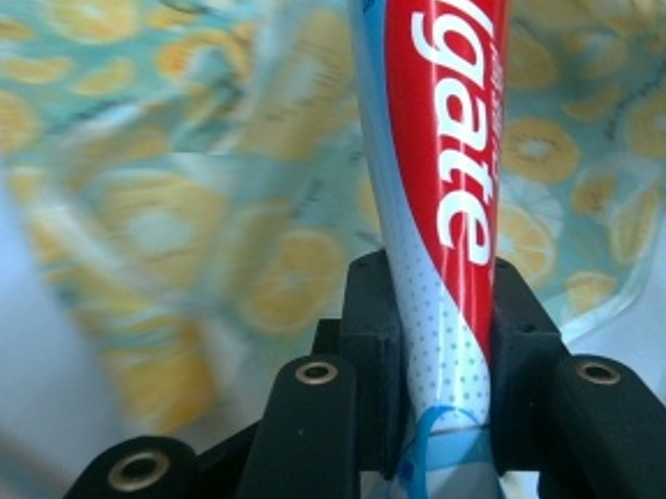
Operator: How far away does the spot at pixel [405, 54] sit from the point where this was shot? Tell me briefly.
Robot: Seen from the camera, the spot at pixel [405, 54] lies at a depth of 8.2 cm.
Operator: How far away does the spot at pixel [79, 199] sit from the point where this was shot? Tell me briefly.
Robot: Seen from the camera, the spot at pixel [79, 199] lies at a depth of 23.7 cm.
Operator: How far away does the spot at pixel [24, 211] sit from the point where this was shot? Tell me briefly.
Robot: Seen from the camera, the spot at pixel [24, 211] lies at a depth of 23.7 cm.
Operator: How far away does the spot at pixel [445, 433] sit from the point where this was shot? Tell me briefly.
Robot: Seen from the camera, the spot at pixel [445, 433] lies at a depth of 7.4 cm.
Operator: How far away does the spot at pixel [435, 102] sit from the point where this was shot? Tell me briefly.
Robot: Seen from the camera, the spot at pixel [435, 102] lies at a depth of 8.1 cm.
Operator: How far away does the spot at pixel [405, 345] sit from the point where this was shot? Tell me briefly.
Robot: Seen from the camera, the spot at pixel [405, 345] lies at a depth of 8.2 cm.
